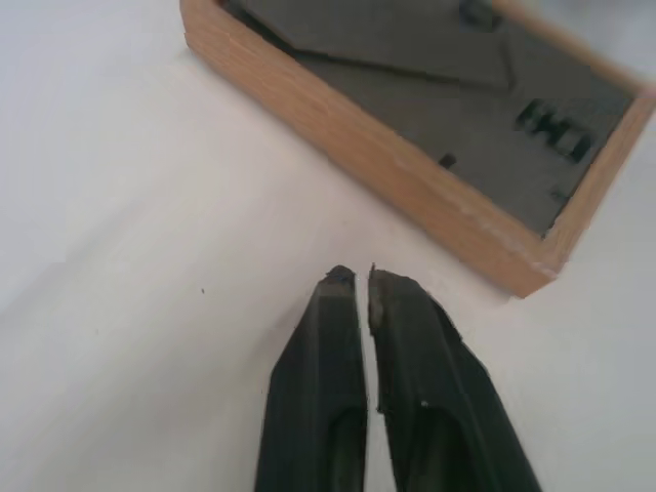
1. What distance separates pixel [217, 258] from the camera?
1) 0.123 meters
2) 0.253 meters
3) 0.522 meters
1)
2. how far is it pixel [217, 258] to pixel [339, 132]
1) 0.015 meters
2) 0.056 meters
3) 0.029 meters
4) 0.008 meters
2)
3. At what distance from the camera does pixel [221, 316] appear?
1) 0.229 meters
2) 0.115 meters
2)
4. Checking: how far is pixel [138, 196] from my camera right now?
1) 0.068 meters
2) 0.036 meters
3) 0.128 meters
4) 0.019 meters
3)
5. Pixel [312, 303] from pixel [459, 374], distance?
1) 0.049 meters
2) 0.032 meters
2)
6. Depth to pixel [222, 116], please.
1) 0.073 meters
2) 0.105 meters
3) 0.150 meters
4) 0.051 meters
3)
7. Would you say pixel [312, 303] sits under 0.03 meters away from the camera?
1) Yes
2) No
2)
